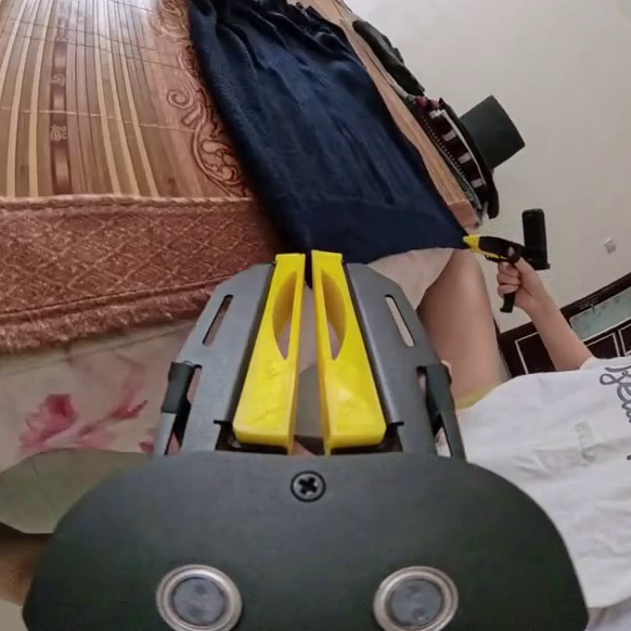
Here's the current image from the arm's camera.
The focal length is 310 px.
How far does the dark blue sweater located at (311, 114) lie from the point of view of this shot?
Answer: I'd estimate 364 mm.
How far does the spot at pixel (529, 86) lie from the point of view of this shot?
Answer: I'd estimate 2304 mm.
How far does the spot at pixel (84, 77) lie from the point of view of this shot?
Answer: I'd estimate 149 mm.
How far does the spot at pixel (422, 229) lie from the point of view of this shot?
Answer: I'd estimate 530 mm.
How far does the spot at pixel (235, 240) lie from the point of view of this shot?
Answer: I'd estimate 230 mm.
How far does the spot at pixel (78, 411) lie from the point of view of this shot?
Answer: I'd estimate 148 mm.
